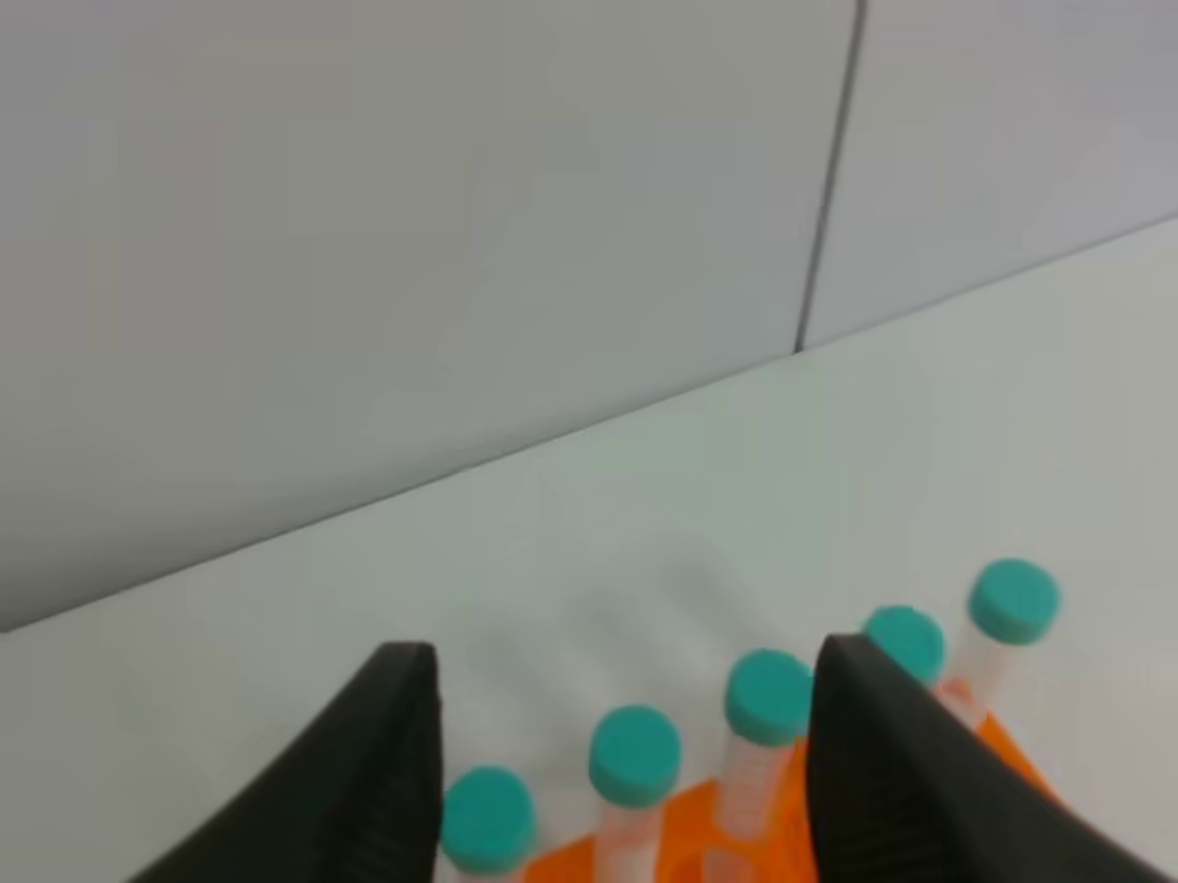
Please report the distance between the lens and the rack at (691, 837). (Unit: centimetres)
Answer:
Depth: 30.0 centimetres.
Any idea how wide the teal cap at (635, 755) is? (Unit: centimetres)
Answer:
2.0 centimetres
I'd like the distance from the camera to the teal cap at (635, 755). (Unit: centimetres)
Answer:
It's 24.2 centimetres away.
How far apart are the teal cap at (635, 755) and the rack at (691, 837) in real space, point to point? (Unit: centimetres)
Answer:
They're about 7.2 centimetres apart.
